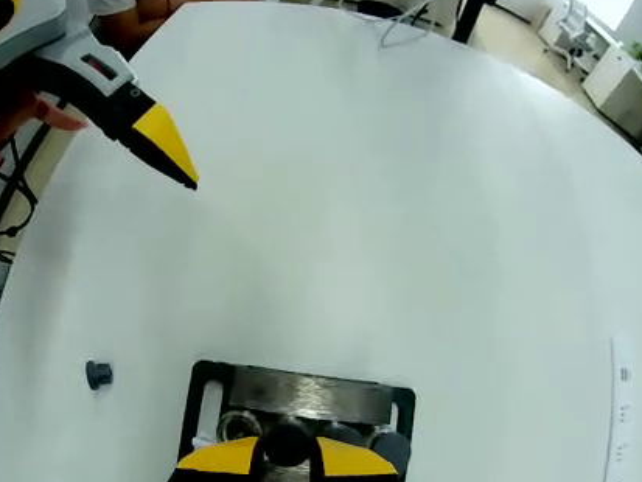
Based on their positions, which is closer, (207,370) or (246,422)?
(246,422)

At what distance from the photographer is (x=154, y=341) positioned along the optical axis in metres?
0.178

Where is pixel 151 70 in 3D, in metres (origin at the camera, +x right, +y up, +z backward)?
(-0.181, 0.201, -0.302)

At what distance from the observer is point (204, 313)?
0.191 metres

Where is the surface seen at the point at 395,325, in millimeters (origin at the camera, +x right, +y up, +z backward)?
(50, -54, -207)

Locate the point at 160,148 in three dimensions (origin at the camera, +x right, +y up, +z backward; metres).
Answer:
(-0.076, 0.048, -0.144)

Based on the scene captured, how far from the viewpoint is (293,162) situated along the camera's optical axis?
25.7 cm

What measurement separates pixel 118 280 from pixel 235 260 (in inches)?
3.26

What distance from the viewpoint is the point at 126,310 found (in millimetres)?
183

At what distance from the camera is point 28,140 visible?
3.196 ft

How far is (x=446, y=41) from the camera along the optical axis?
1.441ft

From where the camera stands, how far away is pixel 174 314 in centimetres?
18.8

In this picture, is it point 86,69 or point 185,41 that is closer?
point 86,69

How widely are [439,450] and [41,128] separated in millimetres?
1745

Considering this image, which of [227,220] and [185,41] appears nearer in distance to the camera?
[227,220]

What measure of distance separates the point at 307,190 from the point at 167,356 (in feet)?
0.500

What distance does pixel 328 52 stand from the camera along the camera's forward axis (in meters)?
0.352

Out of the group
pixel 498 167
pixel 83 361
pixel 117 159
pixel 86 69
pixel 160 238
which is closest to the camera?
pixel 86 69

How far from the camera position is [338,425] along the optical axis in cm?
13.1

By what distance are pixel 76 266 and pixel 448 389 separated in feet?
0.900

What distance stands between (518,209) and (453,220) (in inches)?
3.47

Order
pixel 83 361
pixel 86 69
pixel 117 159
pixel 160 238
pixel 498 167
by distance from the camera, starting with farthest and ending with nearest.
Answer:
pixel 498 167, pixel 117 159, pixel 160 238, pixel 83 361, pixel 86 69

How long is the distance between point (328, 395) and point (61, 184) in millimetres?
273
